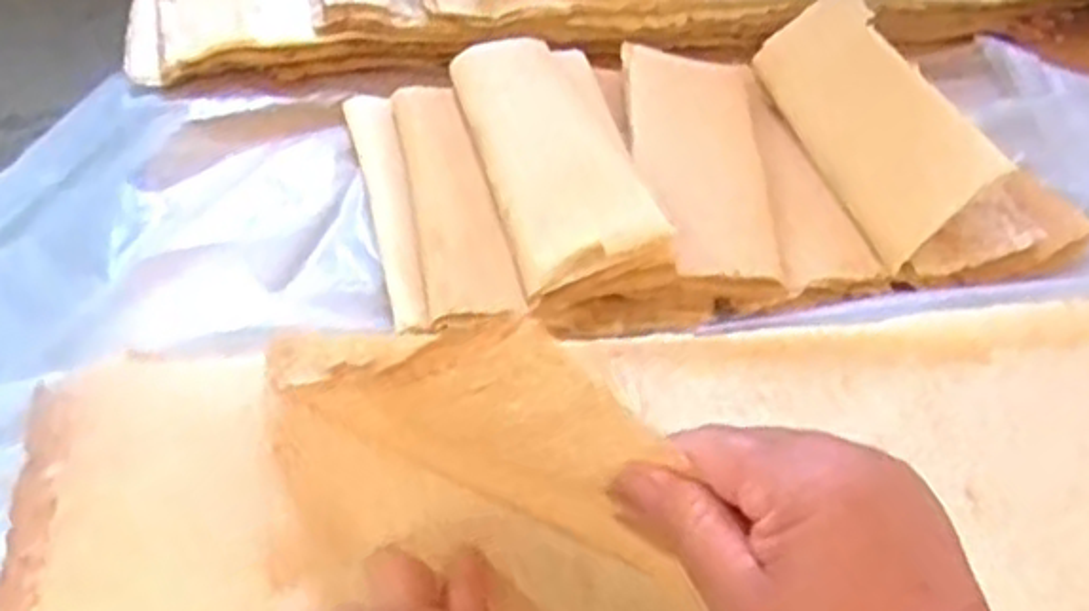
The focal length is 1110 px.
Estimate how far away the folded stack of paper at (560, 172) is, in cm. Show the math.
Endpoints: (521, 38), (610, 292)
Real size: about 19.1 cm
Apparent size = sqrt((610 - 521)^2 + (292 - 38)^2) = 269 px
Depth = focal length * real size / apparent size = 1110 * 19.1 / 269 = 78.8 cm
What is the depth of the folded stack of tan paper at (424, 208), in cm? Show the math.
Endpoints: (405, 88), (462, 318)
Real size: about 16.6 cm
Apparent size = sqrt((462 - 405)^2 + (318 - 88)^2) = 237 px
Depth = focal length * real size / apparent size = 1110 * 16.6 / 237 = 77.7 cm
